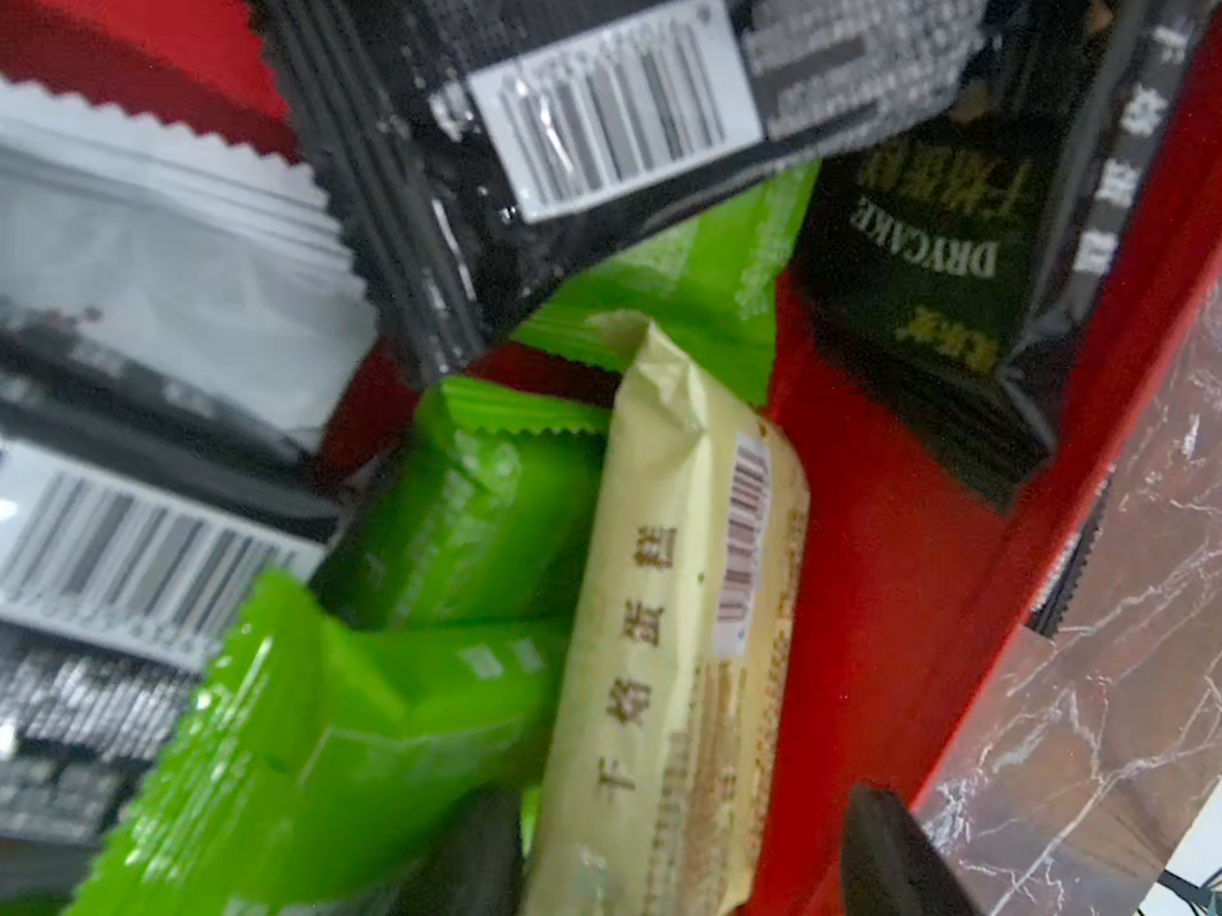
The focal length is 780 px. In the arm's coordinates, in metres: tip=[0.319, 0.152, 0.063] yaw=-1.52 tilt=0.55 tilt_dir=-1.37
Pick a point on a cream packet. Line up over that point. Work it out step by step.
Cream packet: at (673, 663)
Where the gripper would land: (684, 828)
Error right in the picture: about 0.000 m
Error up in the picture: about 0.022 m
Picture right, in the arm's axes = (cos(yaw), sin(yaw)) = (cos(-1.52), sin(-1.52)) = (0.051, -0.999)
Picture up, in the arm's axes = (-sin(yaw), cos(yaw)) = (0.999, 0.051)
Move = error right * picture right + error up * picture up = 0.000 * (0.051, -0.999) + 0.022 * (0.999, 0.051) = (0.022, 0.001) m
Goal = tip + move = (0.319, 0.152) + (0.022, 0.001) = (0.341, 0.153) m
Length of the move = sqrt(0.022^2 + 0.001^2) = 0.022 m
Lined up to begin with (within 0.02 m)? 0.022 >= 0.02, so no
